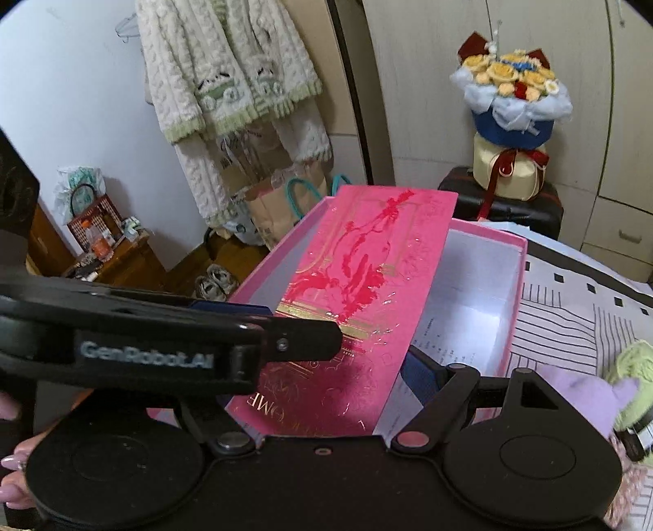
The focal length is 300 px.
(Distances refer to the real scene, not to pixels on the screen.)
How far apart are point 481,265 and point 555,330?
128 millimetres

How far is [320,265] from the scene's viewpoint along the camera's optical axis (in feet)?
0.562

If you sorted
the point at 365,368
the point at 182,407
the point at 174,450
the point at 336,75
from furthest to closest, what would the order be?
the point at 336,75 → the point at 365,368 → the point at 182,407 → the point at 174,450

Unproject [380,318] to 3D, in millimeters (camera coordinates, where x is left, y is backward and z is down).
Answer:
(-27, -139, 16)

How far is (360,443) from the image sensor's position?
0.058m

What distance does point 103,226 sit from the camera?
0.930 meters

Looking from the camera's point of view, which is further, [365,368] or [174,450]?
[365,368]

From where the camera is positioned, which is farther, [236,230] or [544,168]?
[236,230]

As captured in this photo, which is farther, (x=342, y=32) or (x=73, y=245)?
(x=73, y=245)

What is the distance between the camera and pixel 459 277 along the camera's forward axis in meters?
0.277

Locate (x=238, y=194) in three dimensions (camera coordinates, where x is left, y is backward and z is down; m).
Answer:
(0.371, -1.278, -0.395)

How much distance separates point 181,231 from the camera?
1.466 meters

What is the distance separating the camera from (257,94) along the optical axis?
0.804 m

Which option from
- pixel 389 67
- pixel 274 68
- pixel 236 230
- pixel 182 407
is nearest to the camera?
pixel 182 407

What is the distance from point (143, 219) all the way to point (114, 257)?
429mm

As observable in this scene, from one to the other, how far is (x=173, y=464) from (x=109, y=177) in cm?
146.8

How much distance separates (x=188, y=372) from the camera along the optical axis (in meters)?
0.067

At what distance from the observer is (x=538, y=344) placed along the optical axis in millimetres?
253

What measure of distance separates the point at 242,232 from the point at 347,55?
2.991ft

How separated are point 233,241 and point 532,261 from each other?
1.556 meters

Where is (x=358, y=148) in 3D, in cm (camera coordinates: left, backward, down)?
(-14.3, -110.4, -52.8)

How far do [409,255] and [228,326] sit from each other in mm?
104

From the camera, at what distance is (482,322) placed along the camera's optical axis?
28.1cm
